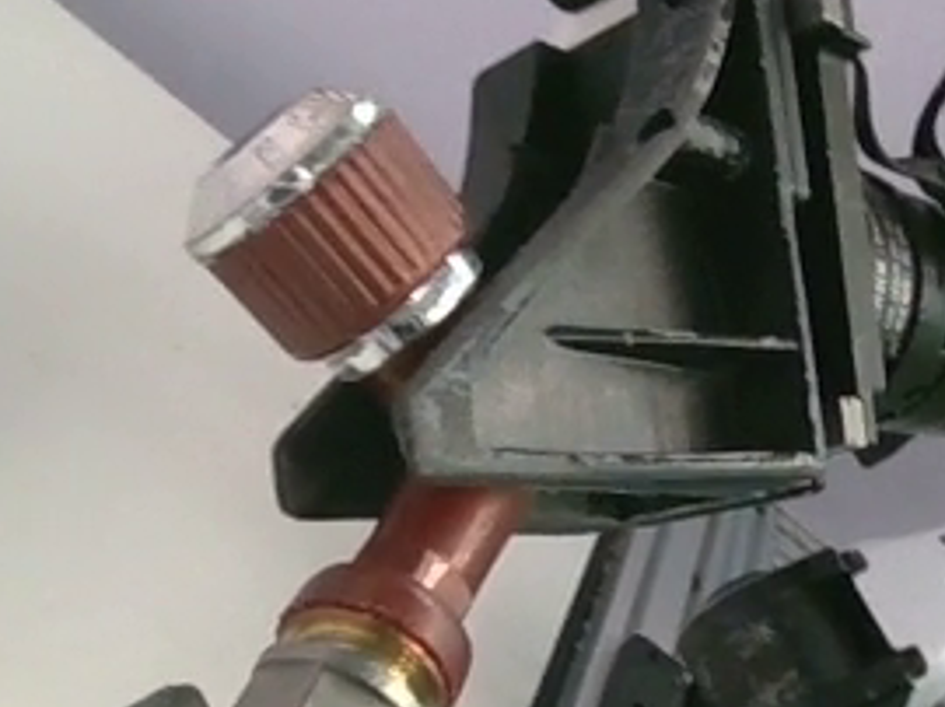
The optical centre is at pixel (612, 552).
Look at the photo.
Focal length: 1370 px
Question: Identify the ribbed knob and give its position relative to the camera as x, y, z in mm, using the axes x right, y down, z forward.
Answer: (-41, -47, 194)

